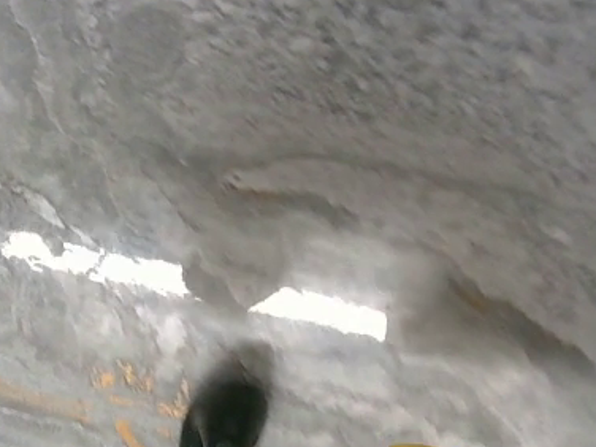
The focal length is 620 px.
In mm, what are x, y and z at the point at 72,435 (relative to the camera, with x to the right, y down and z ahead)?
(-48, 45, 128)

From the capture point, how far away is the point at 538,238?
3.85 inches

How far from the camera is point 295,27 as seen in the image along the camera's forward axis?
0.09m

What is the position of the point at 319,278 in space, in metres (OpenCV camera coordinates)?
(0.003, 0.009, 0.105)

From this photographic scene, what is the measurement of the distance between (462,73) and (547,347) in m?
0.05

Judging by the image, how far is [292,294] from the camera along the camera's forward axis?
0.352 ft

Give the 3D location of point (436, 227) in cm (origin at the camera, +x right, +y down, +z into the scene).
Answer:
(2.2, 0.1, 9.9)

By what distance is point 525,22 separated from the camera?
86mm

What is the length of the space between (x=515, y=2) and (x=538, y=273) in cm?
4.1

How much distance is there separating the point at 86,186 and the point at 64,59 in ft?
0.07

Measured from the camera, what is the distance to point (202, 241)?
10.5cm

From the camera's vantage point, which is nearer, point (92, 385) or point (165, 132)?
point (165, 132)

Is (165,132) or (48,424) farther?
(48,424)

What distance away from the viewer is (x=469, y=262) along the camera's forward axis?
0.10 meters

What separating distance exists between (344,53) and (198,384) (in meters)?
0.07

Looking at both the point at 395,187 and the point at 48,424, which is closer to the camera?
the point at 395,187

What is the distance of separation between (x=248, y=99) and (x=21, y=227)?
0.05 metres

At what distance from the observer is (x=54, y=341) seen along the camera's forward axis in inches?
4.66

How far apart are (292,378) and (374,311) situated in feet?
0.07

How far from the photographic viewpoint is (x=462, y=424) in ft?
0.37

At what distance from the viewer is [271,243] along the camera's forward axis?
0.340 feet
